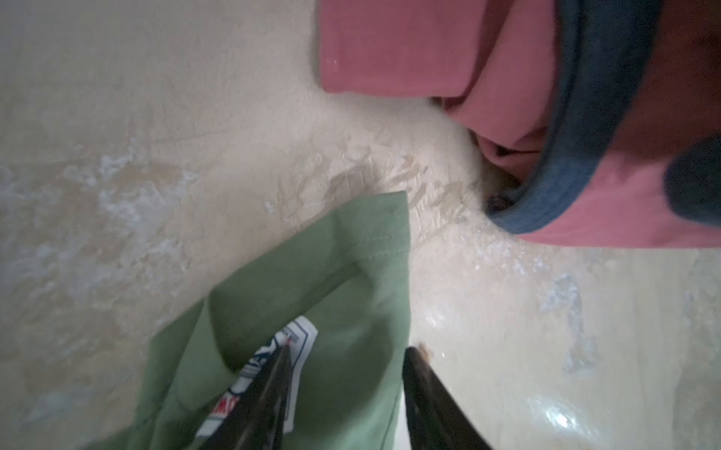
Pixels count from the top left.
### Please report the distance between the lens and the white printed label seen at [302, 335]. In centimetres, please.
9.8

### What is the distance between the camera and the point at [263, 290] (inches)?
4.0

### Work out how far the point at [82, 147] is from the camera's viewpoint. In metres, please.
0.089

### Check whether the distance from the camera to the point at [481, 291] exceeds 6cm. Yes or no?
yes

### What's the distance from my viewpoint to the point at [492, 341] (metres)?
0.133

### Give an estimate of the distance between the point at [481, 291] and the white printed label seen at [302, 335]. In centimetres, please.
9.5

